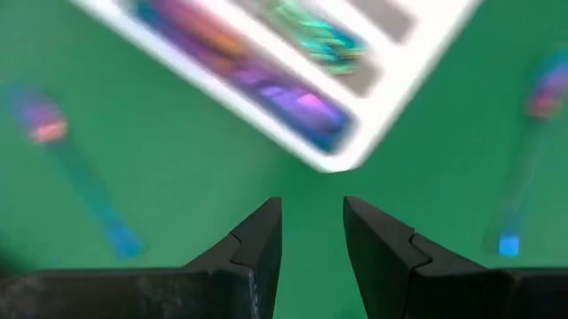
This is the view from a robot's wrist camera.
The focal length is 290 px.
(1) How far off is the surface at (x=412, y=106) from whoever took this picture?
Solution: 28.8 cm
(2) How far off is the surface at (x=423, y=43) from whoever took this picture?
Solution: 28.1 cm
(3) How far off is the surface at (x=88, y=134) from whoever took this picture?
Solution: 28.5 cm
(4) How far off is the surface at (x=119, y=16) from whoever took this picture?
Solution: 23.9 cm
